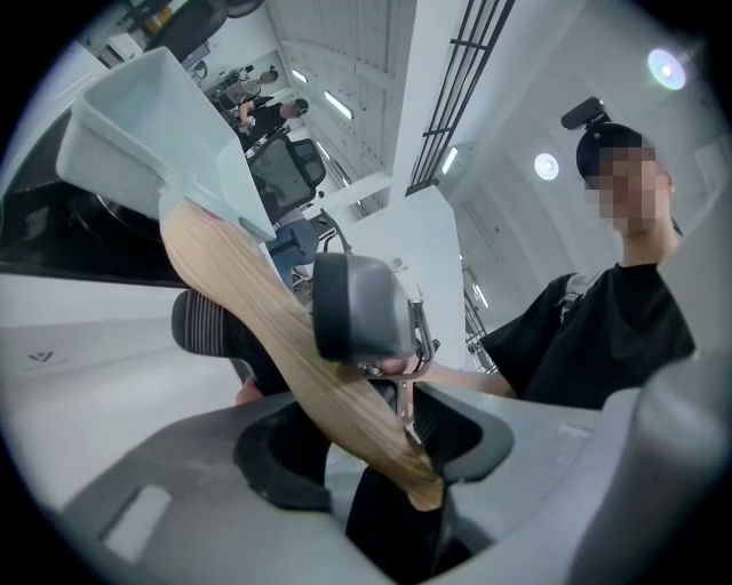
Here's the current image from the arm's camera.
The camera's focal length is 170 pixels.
Operator: Of the two, the point at column 342, row 173 and the point at column 387, row 227, which is closest to the camera? Use a full sentence.
Robot: Of the point at column 342, row 173 and the point at column 387, row 227, the camera is closer to the point at column 387, row 227.
Operator: Of the two, the point at column 474, row 255 and the point at column 476, row 198, which is closest to the camera? Use a full sentence.
Robot: Of the point at column 474, row 255 and the point at column 476, row 198, the camera is closer to the point at column 476, row 198.
Operator: How far away from the viewer does the point at column 452, row 171 sit? Use a full sentence.
Robot: In camera coordinates, the point at column 452, row 171 has a depth of 15.0 ft.
Operator: How far does the point at column 517, row 293 lie from the point of view of this shot? Use a full sentence.
Robot: As far as I can tell, the point at column 517, row 293 is 16.4 ft from the camera.
Operator: Please report the distance between the lens and the point at column 487, row 218. Use a full sentence.
Robot: The range from the camera to the point at column 487, row 218 is 15.4 ft.
